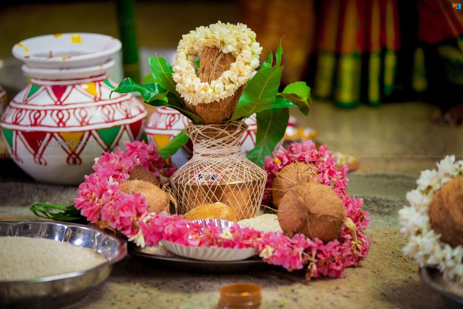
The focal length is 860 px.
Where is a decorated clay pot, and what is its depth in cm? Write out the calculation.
Pixel: (177, 123)
Edge pixels: (145, 129), (255, 139)
Size in pixels = sqrt((255 - 145)^2 + (139 - 129)^2) = 110 px
Actual size ≈ 22.0 cm
Distance from the camera = focal length * actual size / size in pixels = 860 * 22.0 / 110 = 172.0 cm
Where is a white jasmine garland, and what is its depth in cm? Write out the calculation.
Pixel: (227, 44)
Edge pixels: (177, 90), (253, 32)
Size in pixels = sqrt((253 - 177)^2 + (90 - 32)^2) = 96 px
Actual size ≈ 15.6 cm
Distance from the camera = focal length * actual size / size in pixels = 860 * 15.6 / 96 = 139.8 cm
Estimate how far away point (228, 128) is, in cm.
144.0
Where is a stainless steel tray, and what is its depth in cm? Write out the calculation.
Pixel: (201, 265)
Edge pixels: (128, 252), (273, 268)
Size in pixels = sqrt((273 - 128)^2 + (268 - 252)^2) = 146 px
Actual size ≈ 22.1 cm
Distance from the camera = focal length * actual size / size in pixels = 860 * 22.1 / 146 = 130.2 cm
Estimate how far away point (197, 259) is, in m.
1.306
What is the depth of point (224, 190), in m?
1.423
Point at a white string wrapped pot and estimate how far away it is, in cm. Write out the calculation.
Pixel: (219, 172)
Edge pixels: (193, 124), (244, 218)
Size in pixels = sqrt((244 - 193)^2 + (218 - 124)^2) = 107 px
Actual size ≈ 17.7 cm
Distance from the camera = focal length * actual size / size in pixels = 860 * 17.7 / 107 = 142.3 cm
